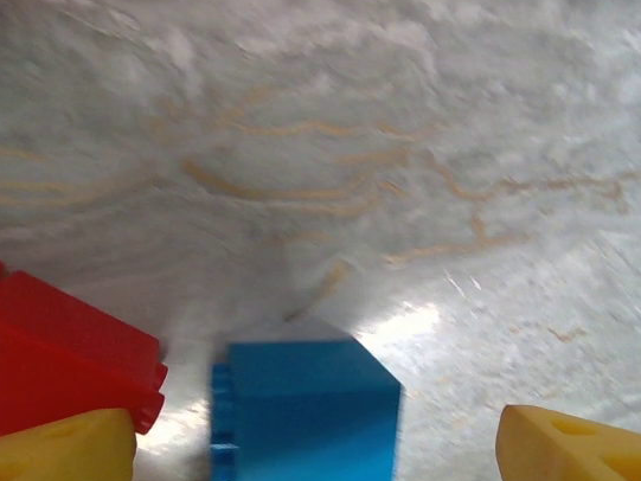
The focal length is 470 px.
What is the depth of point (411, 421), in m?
0.146
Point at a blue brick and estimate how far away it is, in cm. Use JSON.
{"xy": [307, 430], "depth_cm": 10.4}
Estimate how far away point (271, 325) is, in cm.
13.0
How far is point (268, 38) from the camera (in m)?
0.117
